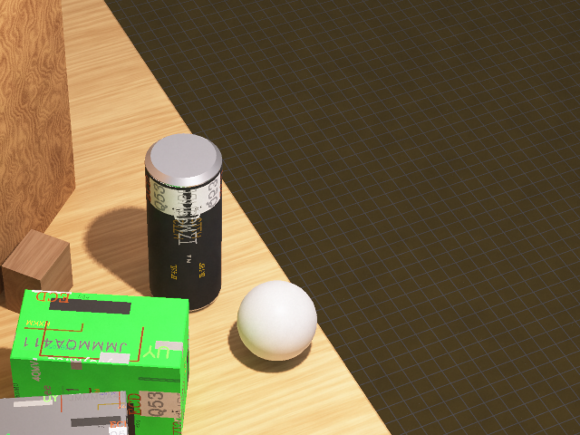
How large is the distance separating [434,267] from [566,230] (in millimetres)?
230

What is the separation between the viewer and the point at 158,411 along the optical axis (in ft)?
3.624

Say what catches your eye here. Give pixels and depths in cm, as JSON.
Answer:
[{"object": "ball", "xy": [276, 320], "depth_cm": 113.9}, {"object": "block", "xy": [36, 267], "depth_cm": 117.2}]

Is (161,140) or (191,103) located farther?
(191,103)

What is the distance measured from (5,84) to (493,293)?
57.69 inches

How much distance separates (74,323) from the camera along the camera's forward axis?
3.594 feet

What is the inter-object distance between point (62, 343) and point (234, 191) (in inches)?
60.77

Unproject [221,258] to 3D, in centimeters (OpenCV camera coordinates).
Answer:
(-5.0, 3.0, 120.2)

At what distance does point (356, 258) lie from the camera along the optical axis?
2.525m

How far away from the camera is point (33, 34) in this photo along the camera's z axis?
113.9cm

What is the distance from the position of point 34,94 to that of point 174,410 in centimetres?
24.9

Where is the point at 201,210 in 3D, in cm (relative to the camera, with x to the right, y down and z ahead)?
(-6.1, -0.5, 113.5)

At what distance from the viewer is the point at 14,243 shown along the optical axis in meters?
1.211

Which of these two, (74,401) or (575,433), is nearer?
(74,401)

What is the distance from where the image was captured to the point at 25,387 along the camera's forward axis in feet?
3.587

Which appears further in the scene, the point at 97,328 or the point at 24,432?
the point at 97,328

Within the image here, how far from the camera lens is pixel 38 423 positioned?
2.981 ft

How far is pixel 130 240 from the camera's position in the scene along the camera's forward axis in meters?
1.258
